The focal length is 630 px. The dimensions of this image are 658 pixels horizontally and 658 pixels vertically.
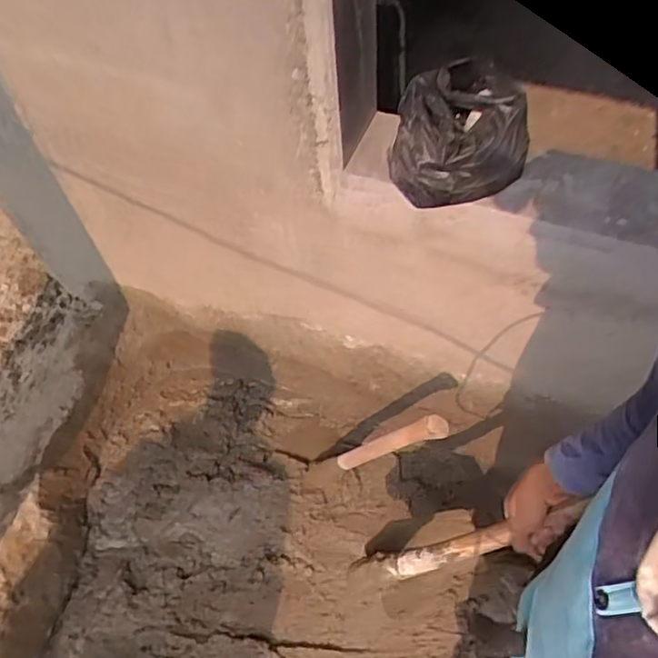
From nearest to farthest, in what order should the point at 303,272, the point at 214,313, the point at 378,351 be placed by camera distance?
the point at 303,272 < the point at 378,351 < the point at 214,313

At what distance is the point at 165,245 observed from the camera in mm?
1333

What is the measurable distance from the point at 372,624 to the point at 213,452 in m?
0.534

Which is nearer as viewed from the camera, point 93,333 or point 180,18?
point 180,18

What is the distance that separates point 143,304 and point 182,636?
29.93 inches

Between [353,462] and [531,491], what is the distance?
550 millimetres

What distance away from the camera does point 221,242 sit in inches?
48.54

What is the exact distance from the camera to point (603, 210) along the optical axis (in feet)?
2.760

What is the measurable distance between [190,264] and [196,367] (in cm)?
37.8

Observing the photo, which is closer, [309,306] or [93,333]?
[309,306]

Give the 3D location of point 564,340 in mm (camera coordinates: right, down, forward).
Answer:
(391, 19, 1047)

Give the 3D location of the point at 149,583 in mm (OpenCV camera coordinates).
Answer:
(-394, 560, 1388)

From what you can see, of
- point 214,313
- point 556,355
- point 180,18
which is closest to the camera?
point 180,18

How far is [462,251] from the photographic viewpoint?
0.966m

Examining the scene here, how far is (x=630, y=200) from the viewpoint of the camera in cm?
83.9

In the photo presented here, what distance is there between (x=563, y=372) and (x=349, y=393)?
53.0 centimetres

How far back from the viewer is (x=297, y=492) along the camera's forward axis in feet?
4.849

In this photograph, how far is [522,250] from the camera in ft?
2.952

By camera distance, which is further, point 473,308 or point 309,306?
point 309,306

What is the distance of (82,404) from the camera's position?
61.89 inches

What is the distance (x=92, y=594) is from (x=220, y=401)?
0.519m

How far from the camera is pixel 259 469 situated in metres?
1.504

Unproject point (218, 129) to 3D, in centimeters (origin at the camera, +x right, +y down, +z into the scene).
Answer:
(-16.5, -29.9, 94.7)
